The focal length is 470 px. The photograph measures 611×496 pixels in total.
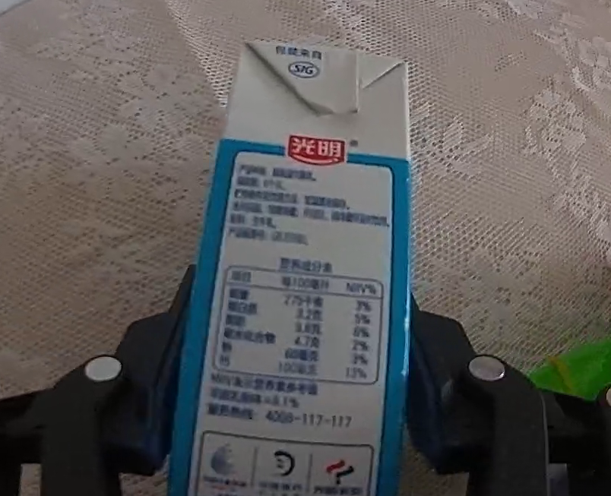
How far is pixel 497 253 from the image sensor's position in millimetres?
159

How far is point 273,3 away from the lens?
17.9 centimetres

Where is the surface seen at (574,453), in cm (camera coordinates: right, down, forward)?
(4.9, 4.0, 7.1)

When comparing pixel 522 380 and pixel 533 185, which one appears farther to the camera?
pixel 533 185

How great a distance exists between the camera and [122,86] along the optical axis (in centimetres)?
15.8

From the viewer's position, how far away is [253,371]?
80 millimetres

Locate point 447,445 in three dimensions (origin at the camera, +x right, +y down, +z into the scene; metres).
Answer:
(0.023, 0.034, 0.071)

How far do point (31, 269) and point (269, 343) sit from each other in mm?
98

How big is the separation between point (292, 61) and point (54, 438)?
0.297 feet

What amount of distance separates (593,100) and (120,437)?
0.232 meters

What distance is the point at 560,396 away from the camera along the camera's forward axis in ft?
0.259

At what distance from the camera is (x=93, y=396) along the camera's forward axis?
72mm

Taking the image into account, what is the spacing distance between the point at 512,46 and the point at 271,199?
168 millimetres

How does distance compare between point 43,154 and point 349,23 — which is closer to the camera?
point 43,154

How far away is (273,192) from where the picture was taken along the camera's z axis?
90 millimetres

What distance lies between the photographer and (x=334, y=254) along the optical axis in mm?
87

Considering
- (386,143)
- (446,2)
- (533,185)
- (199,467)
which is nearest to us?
(199,467)

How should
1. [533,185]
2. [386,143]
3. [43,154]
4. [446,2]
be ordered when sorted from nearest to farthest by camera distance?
[386,143] → [43,154] → [533,185] → [446,2]

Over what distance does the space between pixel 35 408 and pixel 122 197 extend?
3.43 inches

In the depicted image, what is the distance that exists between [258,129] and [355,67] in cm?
2.8

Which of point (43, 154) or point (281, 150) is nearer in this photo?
point (281, 150)

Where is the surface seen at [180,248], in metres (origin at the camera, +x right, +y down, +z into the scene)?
(-0.039, 0.001, 0.145)

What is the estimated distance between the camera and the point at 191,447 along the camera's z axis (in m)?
0.075
